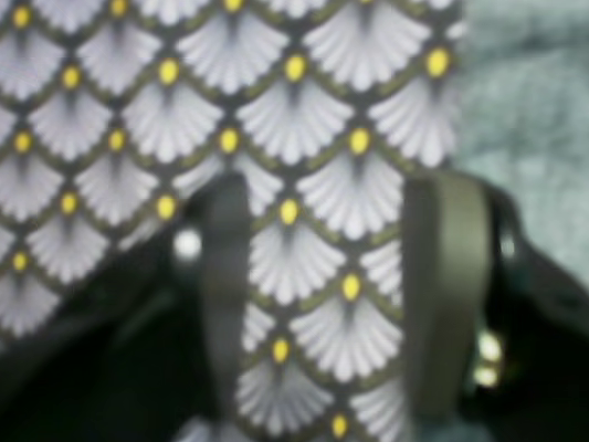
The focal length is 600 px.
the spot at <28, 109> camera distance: 20.2 centimetres.
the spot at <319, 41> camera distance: 16.5 centimetres.
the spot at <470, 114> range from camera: 12.9 centimetres.
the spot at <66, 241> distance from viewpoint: 19.9 centimetres.
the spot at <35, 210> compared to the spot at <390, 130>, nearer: The spot at <390, 130>.
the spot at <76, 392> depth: 7.5 centimetres.
